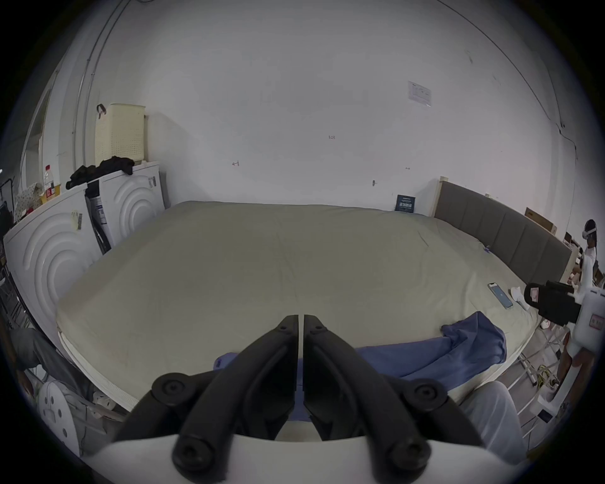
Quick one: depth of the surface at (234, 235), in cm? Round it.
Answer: I'd estimate 68 cm.
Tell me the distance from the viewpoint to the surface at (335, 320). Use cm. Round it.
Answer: Roughly 37 cm.
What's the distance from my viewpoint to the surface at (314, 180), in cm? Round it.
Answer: Close to 116 cm.
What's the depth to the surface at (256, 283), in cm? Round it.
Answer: I'd say 45 cm.
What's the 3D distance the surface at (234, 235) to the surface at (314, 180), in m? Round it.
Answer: About 0.71 m apart.
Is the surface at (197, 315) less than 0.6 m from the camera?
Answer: Yes
